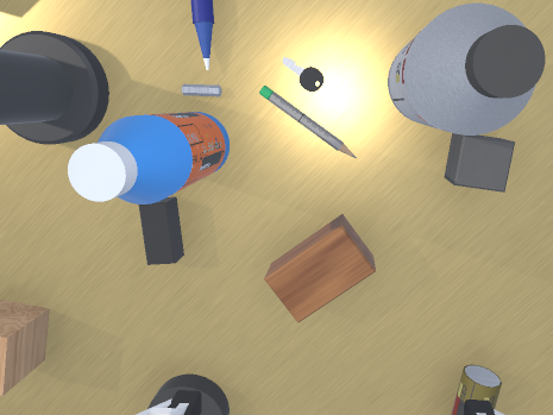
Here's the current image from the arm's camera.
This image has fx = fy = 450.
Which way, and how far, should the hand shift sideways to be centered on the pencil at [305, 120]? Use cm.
Roughly 2.7 cm left.
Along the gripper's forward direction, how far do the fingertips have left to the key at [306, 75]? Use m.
0.255 m forward.
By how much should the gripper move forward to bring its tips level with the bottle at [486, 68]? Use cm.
7.4 cm more.
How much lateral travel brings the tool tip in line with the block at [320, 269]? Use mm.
Roughly 13 mm left for the block at [320, 269].
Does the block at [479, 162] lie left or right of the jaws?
Pretty sure it's right.
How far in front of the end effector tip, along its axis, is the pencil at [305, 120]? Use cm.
About 25.1 cm along the axis.
